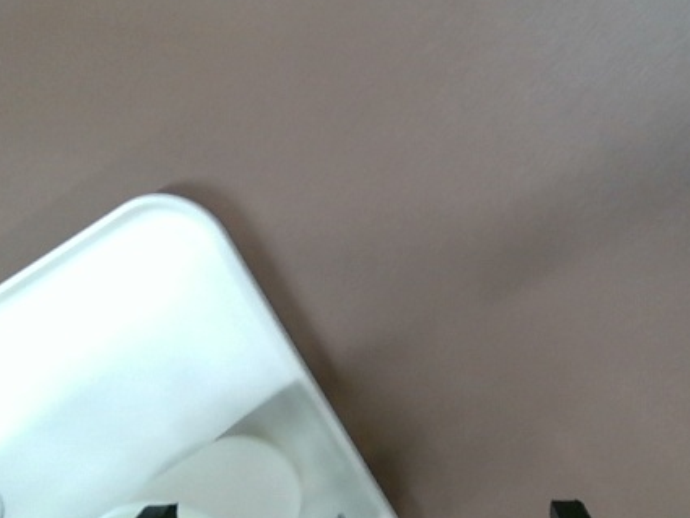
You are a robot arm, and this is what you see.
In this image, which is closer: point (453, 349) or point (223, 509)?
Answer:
point (223, 509)
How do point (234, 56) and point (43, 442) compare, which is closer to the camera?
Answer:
point (234, 56)
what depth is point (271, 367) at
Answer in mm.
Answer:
295 mm
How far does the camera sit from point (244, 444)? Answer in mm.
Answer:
299 mm
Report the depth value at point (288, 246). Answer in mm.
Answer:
289 mm
